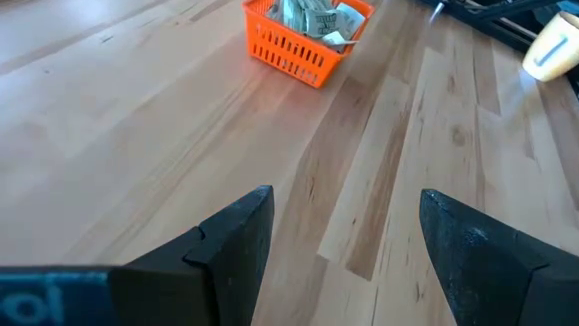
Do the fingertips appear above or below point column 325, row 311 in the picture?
above
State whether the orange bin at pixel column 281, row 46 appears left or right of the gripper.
left
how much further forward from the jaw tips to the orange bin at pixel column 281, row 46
25.2 cm
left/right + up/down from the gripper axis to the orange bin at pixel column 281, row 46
5.3 cm left / 4.1 cm up
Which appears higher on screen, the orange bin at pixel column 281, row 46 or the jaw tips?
the orange bin at pixel column 281, row 46
